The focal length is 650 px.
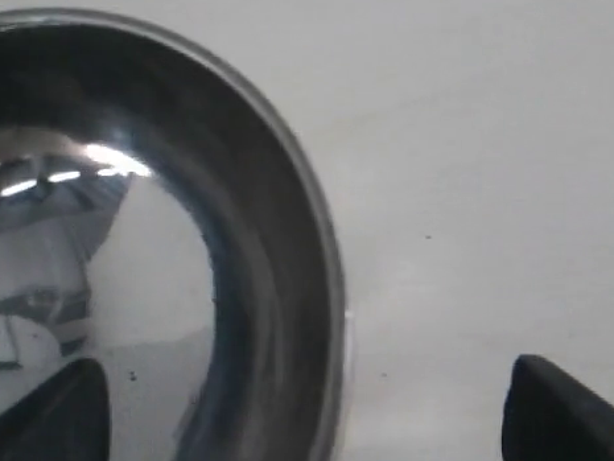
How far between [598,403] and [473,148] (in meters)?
0.092

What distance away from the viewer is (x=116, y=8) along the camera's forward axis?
0.220 m

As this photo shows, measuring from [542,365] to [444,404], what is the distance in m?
0.043

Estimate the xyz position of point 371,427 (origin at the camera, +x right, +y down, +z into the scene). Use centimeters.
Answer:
(1.5, 4.6, 15.3)

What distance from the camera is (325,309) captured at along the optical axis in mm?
100

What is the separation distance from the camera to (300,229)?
0.352 ft

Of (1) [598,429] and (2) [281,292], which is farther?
(2) [281,292]

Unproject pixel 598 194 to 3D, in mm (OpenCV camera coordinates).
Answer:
(74, -9, 166)

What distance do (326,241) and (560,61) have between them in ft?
0.384

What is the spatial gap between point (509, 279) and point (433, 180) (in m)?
0.033

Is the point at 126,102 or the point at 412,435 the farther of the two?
the point at 412,435

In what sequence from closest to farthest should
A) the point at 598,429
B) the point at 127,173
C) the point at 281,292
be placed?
the point at 598,429, the point at 281,292, the point at 127,173

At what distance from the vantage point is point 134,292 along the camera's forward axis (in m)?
0.132

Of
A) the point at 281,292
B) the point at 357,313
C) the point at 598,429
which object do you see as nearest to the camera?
the point at 598,429

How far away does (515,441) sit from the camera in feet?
0.373

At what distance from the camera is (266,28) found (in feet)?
0.677

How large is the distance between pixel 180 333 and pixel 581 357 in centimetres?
9.2

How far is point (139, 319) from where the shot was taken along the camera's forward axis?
13.0 cm

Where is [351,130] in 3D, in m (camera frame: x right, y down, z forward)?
(0.013, -0.029, 0.186)

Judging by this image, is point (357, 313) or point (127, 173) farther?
point (357, 313)

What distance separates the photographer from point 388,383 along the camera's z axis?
0.513ft

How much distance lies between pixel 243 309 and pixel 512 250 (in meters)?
0.078

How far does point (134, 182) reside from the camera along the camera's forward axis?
13.4 cm
